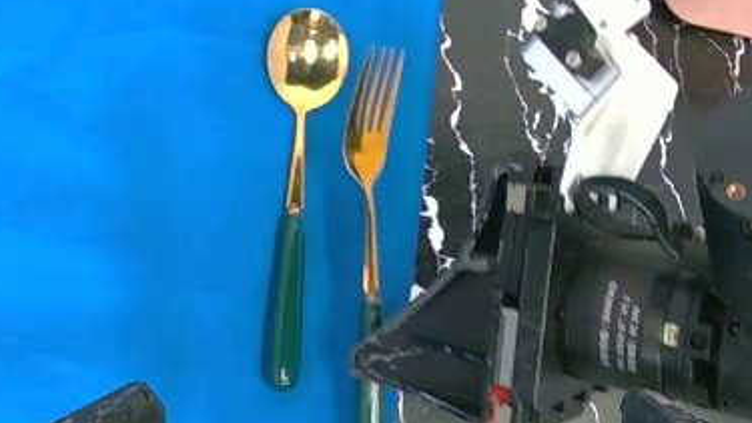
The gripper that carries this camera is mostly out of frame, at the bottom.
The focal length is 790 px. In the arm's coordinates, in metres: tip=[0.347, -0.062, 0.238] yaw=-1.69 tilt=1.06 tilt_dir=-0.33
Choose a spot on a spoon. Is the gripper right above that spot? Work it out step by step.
Spoon: pixel (307, 57)
Spot straight below the gripper: (221, 414)
Offset right in the image ≈ 0.029 m
Offset up in the image ≈ 0.170 m
Image right, in the arm's axes = (cos(yaw), sin(yaw)) = (cos(-1.69), sin(-1.69)) = (-0.119, -0.993)
Image up, in the arm's axes = (-sin(yaw), cos(yaw)) = (0.993, -0.119)
Move = offset right * image right + offset up * image up = 0.029 * (-0.119, -0.993) + 0.170 * (0.993, -0.119) = (0.165, -0.049) m
Goal = tip + move = (0.347, -0.062) + (0.165, -0.049) = (0.512, -0.111) m
Length of the move = sqrt(0.165^2 + (-0.049)^2) = 0.172 m
Lined up (within 0.02 m)? 0.172 >= 0.02, so no
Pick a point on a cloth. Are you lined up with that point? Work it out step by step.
Cloth: pixel (27, 137)
Spot straight below the gripper: (221, 414)
Offset right in the image ≈ -0.091 m
Offset up in the image ≈ 0.118 m
Image right, in the arm's axes = (cos(yaw), sin(yaw)) = (cos(-1.69), sin(-1.69)) = (-0.119, -0.993)
Image up, in the arm's axes = (-sin(yaw), cos(yaw)) = (0.993, -0.119)
Move = offset right * image right + offset up * image up = -0.091 * (-0.119, -0.993) + 0.118 * (0.993, -0.119) = (0.128, 0.076) m
Goal = tip + move = (0.347, -0.062) + (0.128, 0.076) = (0.475, 0.014) m
Length of the move = sqrt(0.128^2 + 0.076^2) = 0.149 m
Lined up (within 0.02 m)? 0.149 >= 0.02, so no
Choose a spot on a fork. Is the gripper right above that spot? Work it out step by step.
Fork: pixel (384, 67)
Spot straight below the gripper: (221, 414)
Offset right in the image ≈ 0.072 m
Offset up in the image ≈ 0.179 m
Image right, in the arm's axes = (cos(yaw), sin(yaw)) = (cos(-1.69), sin(-1.69)) = (-0.119, -0.993)
Image up, in the arm's axes = (-sin(yaw), cos(yaw)) = (0.993, -0.119)
Move = offset right * image right + offset up * image up = 0.072 * (-0.119, -0.993) + 0.179 * (0.993, -0.119) = (0.169, -0.093) m
Goal = tip + move = (0.347, -0.062) + (0.169, -0.093) = (0.516, -0.155) m
Length of the move = sqrt(0.169^2 + (-0.093)^2) = 0.193 m
Lined up (within 0.02 m)? 0.193 >= 0.02, so no
